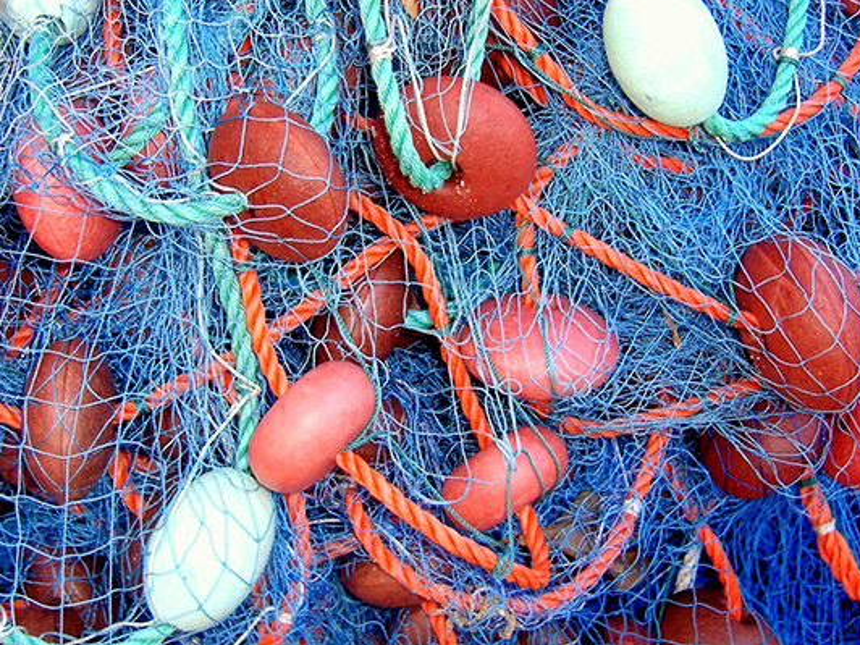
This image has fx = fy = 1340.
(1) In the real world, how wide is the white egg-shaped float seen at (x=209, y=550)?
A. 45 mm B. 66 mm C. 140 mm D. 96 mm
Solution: B.
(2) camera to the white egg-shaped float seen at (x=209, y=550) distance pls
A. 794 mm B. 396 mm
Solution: A.
